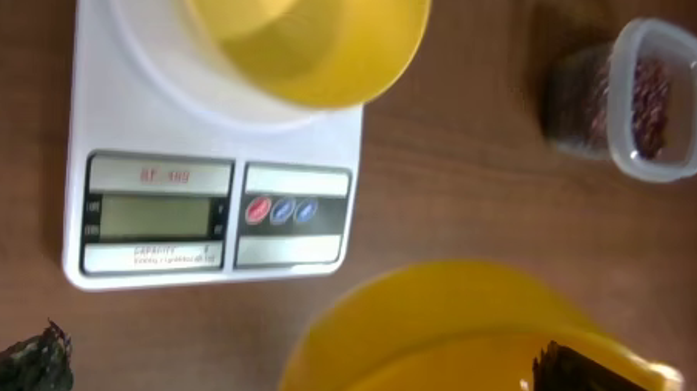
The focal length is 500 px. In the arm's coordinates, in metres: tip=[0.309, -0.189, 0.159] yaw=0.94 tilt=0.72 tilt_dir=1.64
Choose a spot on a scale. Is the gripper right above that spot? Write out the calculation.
Scale: pixel (212, 170)
Where the gripper would land: (117, 260)
Offset right in the image ≈ 0.043 m
Offset up in the image ≈ 0.041 m
Image right, in the arm's axes = (cos(yaw), sin(yaw)) = (cos(0.94), sin(0.94)) = (0.590, 0.808)
Image up, in the arm's axes = (-sin(yaw), cos(yaw)) = (-0.808, 0.590)
Move = offset right × image right + offset up × image up = 0.043 × (0.590, 0.808) + 0.041 × (-0.808, 0.590) = (-0.008, 0.059) m
Goal = tip + move = (0.309, -0.189) + (-0.008, 0.059) = (0.301, -0.130) m
Length of the move = √((-0.008)² + 0.059²) = 0.060 m
Lined up (within 0.02 m)? 0.060 ≥ 0.02, so no
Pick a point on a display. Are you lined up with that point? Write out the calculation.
Display: pixel (136, 216)
Where the gripper would land: (117, 260)
Offset right in the image ≈ 0.008 m
Offset up in the image ≈ 0.019 m
Image right, in the arm's axes = (cos(yaw), sin(yaw)) = (cos(0.94), sin(0.94)) = (0.590, 0.808)
Image up, in the arm's axes = (-sin(yaw), cos(yaw)) = (-0.808, 0.590)
Move = offset right × image right + offset up × image up = 0.008 × (0.590, 0.808) + 0.019 × (-0.808, 0.590) = (-0.011, 0.018) m
Goal = tip + move = (0.309, -0.189) + (-0.011, 0.018) = (0.298, -0.171) m
Length of the move = √((-0.011)² + 0.018²) = 0.021 m
Lined up (within 0.02 m)? 0.021 ≥ 0.02, so no
